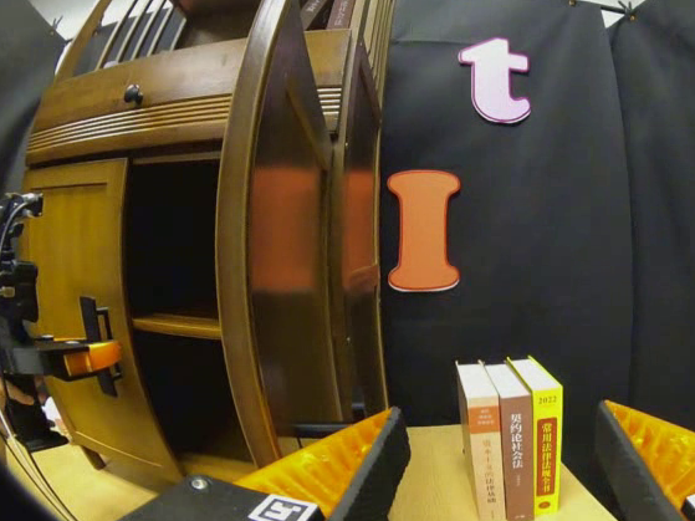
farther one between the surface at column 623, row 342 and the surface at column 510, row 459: The surface at column 623, row 342
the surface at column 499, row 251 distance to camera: 0.954 metres
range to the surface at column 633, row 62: 0.867 metres
